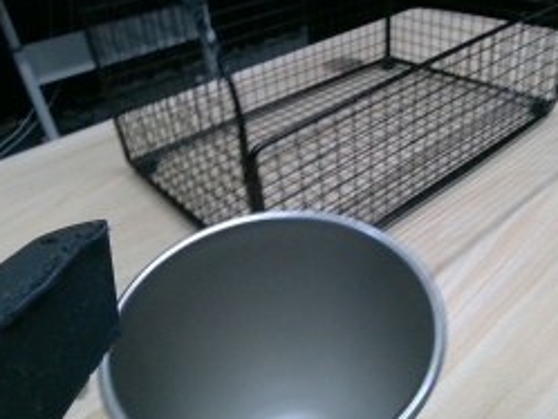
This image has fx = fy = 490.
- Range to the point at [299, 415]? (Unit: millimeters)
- Around 209 mm.
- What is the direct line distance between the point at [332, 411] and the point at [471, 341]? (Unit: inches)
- I get 3.4 in.
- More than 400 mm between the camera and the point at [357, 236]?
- No.
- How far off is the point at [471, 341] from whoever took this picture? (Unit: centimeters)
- I'd estimate 24.3 cm.
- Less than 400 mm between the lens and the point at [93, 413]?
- Yes.
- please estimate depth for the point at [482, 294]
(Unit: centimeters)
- The point at [482, 294] sits about 26.6 cm away.
